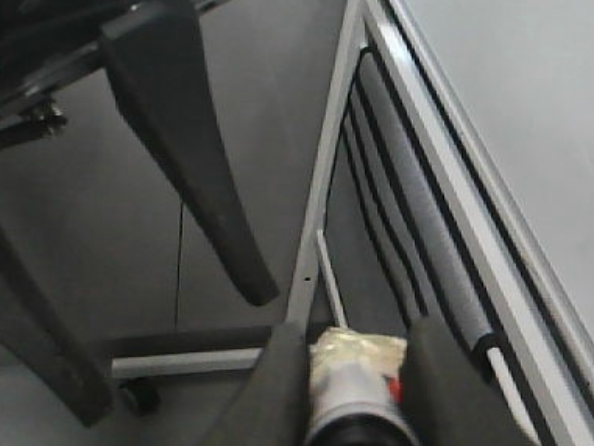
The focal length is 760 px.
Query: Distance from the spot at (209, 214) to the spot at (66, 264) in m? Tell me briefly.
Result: Around 0.990 meters.
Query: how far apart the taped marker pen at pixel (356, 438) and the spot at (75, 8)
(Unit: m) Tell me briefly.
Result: approx 0.131 meters
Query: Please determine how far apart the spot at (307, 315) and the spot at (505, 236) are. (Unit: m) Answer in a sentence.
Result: That's roughly 0.746 meters.
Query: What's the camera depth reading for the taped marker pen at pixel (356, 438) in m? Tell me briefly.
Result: Depth: 0.085 meters.
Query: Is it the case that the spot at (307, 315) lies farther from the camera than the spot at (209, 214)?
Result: yes
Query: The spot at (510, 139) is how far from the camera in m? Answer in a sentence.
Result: The camera is 0.505 meters from the spot at (510, 139).
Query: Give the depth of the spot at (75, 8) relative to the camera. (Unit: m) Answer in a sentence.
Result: It's 0.178 meters away.
